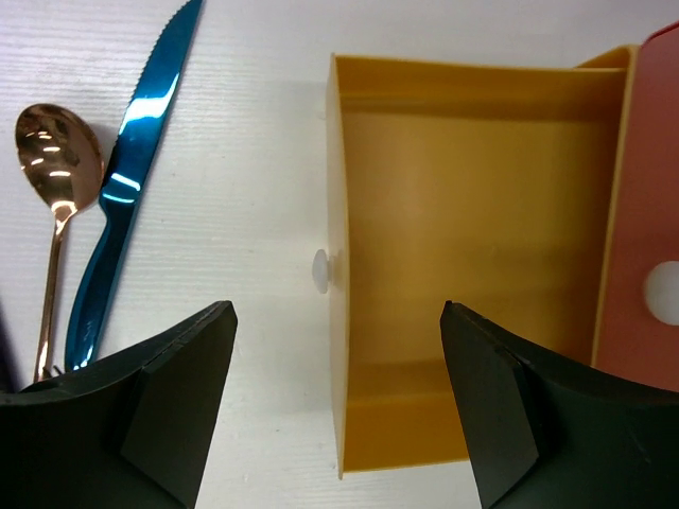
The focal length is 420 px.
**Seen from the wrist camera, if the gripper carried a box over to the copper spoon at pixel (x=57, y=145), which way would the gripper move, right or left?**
left

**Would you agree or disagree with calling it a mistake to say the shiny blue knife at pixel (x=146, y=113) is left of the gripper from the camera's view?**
disagree

